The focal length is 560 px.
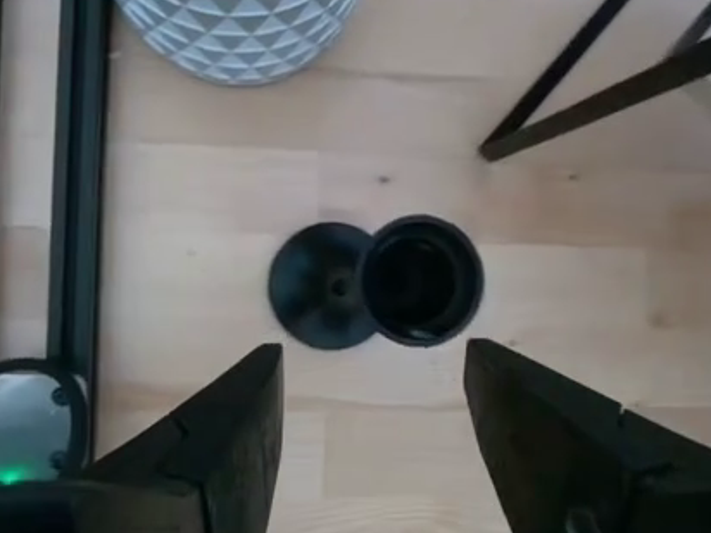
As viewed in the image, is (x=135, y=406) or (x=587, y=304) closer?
(x=135, y=406)

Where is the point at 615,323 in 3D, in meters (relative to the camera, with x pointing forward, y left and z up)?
(0.335, -0.151, -0.033)

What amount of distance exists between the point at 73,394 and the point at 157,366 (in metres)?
0.048

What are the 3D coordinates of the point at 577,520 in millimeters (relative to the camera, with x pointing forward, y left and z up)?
(70, -27, -31)

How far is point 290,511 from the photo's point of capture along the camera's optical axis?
30.1 cm

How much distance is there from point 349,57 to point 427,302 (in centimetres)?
20.3

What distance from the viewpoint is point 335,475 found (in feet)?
1.003

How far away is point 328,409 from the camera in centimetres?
30.5

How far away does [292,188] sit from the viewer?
11.86 inches

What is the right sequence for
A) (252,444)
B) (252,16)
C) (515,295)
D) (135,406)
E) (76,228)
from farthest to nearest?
(515,295) > (135,406) > (76,228) > (252,16) > (252,444)

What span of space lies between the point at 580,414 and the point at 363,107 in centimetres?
25.9

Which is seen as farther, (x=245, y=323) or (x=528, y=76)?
(x=528, y=76)

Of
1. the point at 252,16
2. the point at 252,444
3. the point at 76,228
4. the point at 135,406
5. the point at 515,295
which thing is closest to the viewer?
the point at 252,444

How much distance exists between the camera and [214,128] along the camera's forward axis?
0.960 ft

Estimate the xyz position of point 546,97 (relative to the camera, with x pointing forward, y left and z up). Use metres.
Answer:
(0.327, -0.109, 0.097)

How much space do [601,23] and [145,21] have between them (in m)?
0.256

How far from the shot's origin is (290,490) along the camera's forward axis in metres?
0.301

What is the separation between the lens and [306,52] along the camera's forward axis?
0.854 feet

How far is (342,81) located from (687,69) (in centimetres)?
17.2

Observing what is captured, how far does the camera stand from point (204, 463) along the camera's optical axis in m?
0.061

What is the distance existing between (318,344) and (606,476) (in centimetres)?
23.7

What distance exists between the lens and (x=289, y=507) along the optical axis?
11.84 inches

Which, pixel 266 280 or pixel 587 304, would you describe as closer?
pixel 266 280
